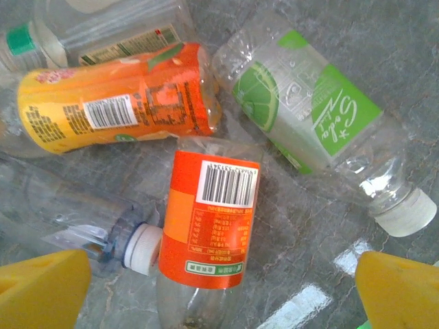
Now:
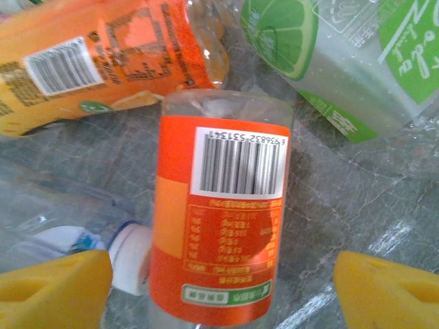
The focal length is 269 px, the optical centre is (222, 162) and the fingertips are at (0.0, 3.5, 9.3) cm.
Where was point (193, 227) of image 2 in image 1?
[196, 222]
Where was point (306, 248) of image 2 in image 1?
[269, 247]
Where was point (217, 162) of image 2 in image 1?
[214, 183]
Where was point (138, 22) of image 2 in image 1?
[168, 91]
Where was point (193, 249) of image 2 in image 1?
[194, 237]
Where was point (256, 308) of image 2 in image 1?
[233, 280]
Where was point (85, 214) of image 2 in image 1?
[108, 215]
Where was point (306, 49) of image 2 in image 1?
[271, 117]
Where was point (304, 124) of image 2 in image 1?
[271, 159]
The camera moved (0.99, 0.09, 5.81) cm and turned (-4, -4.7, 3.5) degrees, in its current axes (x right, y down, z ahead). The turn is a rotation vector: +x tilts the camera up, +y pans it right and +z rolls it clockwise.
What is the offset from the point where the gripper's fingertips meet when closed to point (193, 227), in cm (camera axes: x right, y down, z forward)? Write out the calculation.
Same point in image 1: (196, 222)
Lens distortion: small
With the camera's turn undone = (196, 222) rotated by (4, 4.7, -3.5) degrees = (221, 203)
Shift in x = 221 - 193 = 28 px
Pixels from centre = 221 - 222 = -1 px
Depth = (focal length · move right - pixels from centre · move ahead) / shift = (269 · 0.99 - (-1) · 5.81) / 28 = (266.31 - (-5.81)) / 28 = 272.12 / 28 = 9.7 cm
Right of the camera = (x - centre x) · depth / focal length = (193 - 222) · 9.7 / 269 = -1.0 cm
Down from the camera = (y - centre y) · depth / focal length = (227 - 162) · 9.7 / 269 = 2.3 cm
Offset = (right, down, depth) - fingertips = (-1.0, 2.3, 9.7) - (0.0, 3.5, 9.3) = (-1.0, -1.2, 0.4) cm
Between the fingers? maybe
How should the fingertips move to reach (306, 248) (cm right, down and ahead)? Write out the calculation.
Same point in image 1: (269, 247)
Lens distortion: small
With the camera's turn undone = (269, 247) rotated by (4, 4.7, -3.5) degrees = (296, 224)
Shift in y = 224 - 248 = -24 px
Pixels from centre = 224 - 162 = 62 px
Depth = (focal length · move down - pixels from centre · move ahead) / shift = (269 · 0.09 - 62 · 5.81) / (-24) = (24.21 - 360.22) / (-24) = -336.01 / (-24) = 14.0 cm
Right of the camera = (x - centre x) · depth / focal length = (306 - 222) · 14.0 / 269 = 4.4 cm
Down from the camera = (y - centre y) · depth / focal length = (248 - 162) · 14.0 / 269 = 4.5 cm
Offset = (right, down, depth) - fingertips = (4.4, 4.5, 14.0) - (0.0, 3.5, 9.3) = (4.4, 1.0, 4.7) cm
Between the fingers? no
